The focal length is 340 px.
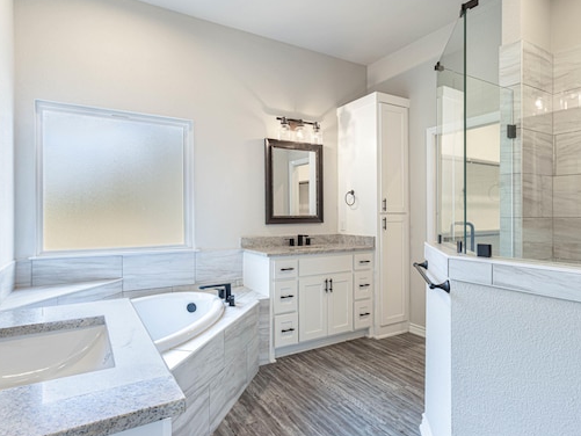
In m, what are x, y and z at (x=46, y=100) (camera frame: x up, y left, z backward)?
(0.88, 1.81, -2.46)

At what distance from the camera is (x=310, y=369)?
8.92ft

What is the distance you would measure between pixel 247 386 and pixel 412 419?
110cm

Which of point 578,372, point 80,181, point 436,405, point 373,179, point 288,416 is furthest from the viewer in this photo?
point 373,179

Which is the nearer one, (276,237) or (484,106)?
(484,106)

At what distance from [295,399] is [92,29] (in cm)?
315

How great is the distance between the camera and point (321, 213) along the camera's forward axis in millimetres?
3782

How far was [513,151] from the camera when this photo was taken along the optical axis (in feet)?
7.46

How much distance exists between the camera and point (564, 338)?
107 cm

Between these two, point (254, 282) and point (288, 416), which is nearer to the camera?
point (288, 416)

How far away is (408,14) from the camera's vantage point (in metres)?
3.07

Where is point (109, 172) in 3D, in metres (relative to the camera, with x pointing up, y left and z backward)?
(0.38, 1.51, -2.78)

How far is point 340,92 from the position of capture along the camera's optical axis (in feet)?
12.9

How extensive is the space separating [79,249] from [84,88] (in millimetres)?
1264

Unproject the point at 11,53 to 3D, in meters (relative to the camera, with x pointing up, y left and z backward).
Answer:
(1.12, 1.91, -2.24)

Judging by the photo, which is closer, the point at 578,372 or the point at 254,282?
the point at 578,372

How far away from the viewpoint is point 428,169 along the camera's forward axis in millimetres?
3414

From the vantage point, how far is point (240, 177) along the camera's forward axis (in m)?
3.29

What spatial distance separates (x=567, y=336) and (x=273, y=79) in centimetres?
318

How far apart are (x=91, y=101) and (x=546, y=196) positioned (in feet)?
11.2

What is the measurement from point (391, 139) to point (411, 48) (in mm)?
1021

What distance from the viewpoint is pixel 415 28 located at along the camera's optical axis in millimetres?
3303

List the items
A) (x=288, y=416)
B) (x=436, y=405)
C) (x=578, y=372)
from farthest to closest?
(x=288, y=416) → (x=436, y=405) → (x=578, y=372)
